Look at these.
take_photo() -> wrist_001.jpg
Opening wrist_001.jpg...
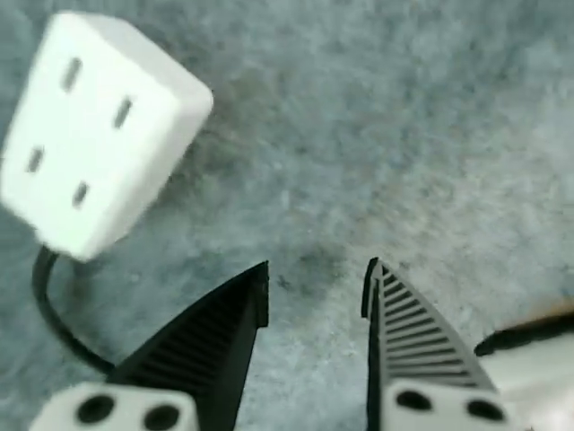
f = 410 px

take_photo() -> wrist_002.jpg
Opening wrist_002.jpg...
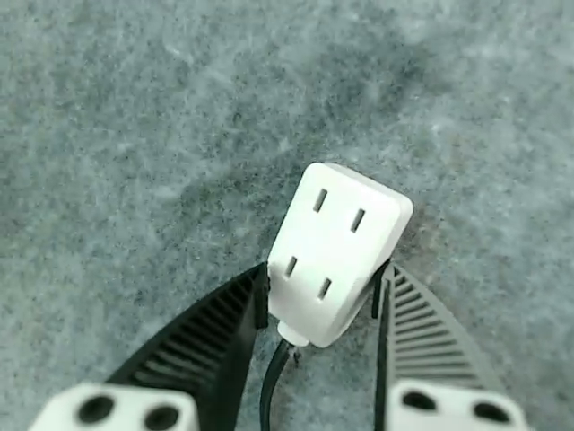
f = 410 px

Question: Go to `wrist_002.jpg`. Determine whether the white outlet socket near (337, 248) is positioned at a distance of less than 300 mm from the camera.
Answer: Yep.

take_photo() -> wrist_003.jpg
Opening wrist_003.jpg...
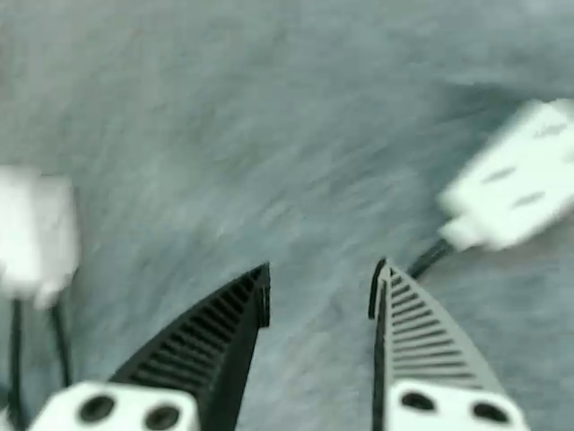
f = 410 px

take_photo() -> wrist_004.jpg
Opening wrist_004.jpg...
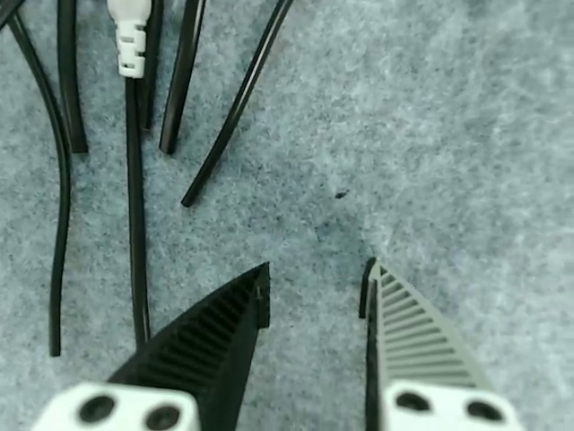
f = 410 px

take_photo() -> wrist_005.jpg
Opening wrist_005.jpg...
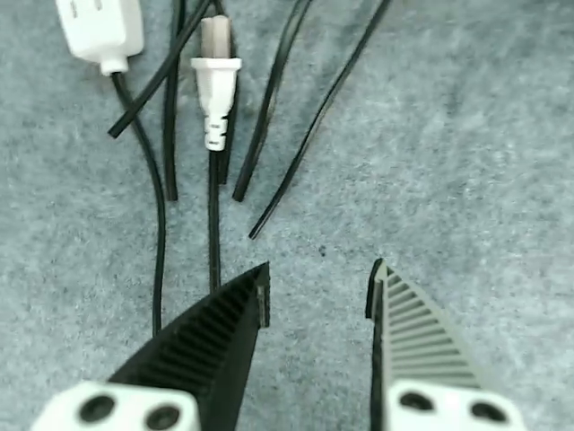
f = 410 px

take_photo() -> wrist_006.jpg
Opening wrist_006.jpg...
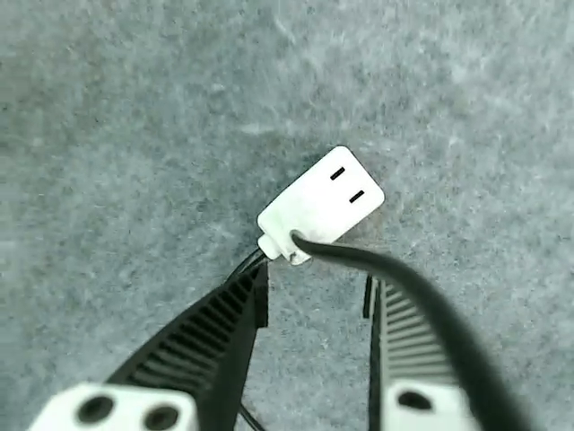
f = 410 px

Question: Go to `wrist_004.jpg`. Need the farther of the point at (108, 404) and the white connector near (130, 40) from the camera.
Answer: The white connector near (130, 40).

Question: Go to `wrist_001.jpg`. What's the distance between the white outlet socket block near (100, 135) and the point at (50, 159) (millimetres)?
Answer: 15 mm.

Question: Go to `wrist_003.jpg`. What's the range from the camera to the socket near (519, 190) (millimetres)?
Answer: 148 mm.

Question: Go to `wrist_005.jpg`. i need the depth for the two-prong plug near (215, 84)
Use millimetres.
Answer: 161 mm.

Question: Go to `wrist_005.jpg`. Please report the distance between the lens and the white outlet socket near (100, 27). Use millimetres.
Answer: 170 mm.

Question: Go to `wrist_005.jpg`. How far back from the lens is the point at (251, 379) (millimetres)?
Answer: 190 mm.

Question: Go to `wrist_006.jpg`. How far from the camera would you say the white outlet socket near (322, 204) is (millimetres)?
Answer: 156 mm.

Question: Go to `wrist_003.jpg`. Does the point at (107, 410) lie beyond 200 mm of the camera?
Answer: Nope.

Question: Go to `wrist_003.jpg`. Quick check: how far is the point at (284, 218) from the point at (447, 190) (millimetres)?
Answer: 68 mm.

